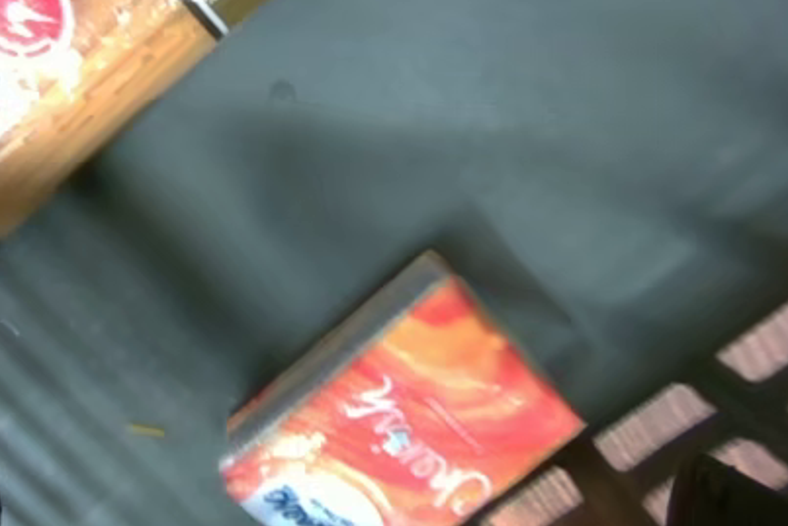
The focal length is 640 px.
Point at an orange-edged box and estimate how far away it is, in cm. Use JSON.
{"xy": [413, 417], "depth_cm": 14.9}
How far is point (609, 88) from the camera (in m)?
0.157
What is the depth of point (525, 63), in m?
0.155
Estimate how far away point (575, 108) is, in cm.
15.8
